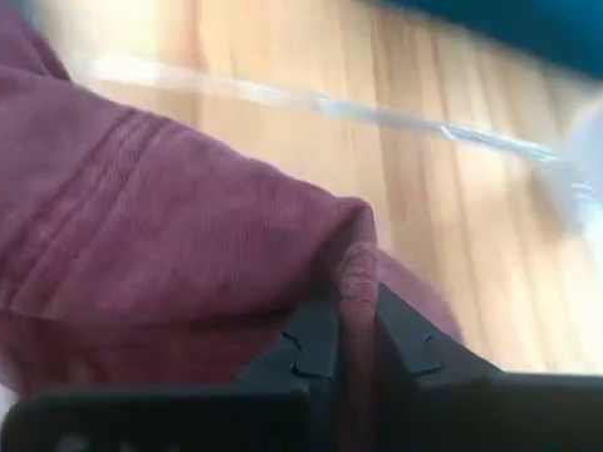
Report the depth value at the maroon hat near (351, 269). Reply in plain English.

Measured from the camera, the maroon hat near (351, 269) is 94 millimeters away.

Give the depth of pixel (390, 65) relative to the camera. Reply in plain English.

The estimated depth of pixel (390, 65) from the camera is 272 millimeters.

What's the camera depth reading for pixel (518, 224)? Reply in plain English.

From the viewpoint of this photo, pixel (518, 224) is 258 millimeters away.

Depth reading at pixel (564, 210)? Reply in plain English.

Along the camera's viewing axis, pixel (564, 210) is 269 millimeters out.

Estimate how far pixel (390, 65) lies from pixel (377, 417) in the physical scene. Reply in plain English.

Pixel (390, 65) lies at a distance from pixel (377, 417) of about 246 millimeters.

